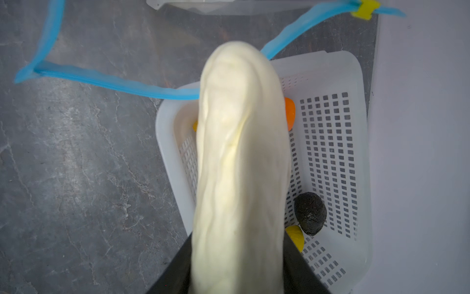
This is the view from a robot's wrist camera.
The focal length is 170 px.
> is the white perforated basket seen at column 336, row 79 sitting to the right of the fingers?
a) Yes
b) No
a)
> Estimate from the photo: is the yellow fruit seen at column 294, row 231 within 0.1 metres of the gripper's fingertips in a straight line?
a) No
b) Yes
a)
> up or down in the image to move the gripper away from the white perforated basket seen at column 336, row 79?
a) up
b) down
b)
